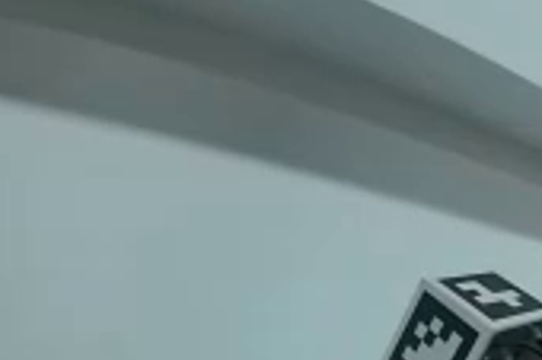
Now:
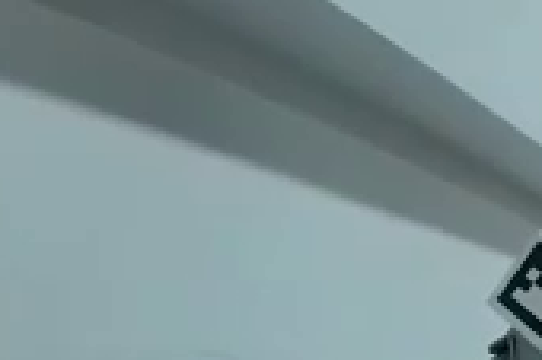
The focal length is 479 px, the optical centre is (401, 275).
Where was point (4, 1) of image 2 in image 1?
[165, 63]
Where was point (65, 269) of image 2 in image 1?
[238, 299]
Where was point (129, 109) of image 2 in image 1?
[285, 154]
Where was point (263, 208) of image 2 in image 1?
[408, 236]
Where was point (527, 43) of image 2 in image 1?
out of view
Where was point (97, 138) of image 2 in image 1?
[259, 181]
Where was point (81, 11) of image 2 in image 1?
[234, 67]
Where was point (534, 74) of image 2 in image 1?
out of view
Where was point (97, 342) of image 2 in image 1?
out of view
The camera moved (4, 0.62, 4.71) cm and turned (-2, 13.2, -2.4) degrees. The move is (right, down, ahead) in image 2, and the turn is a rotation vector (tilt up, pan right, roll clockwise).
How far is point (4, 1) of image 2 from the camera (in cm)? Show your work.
Same point in image 1: (165, 63)
Lens distortion: too large to triangulate
Depth ≈ 38.5 cm
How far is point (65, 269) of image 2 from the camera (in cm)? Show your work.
Same point in image 1: (238, 299)
Lens distortion: too large to triangulate
Depth ≈ 44.9 cm
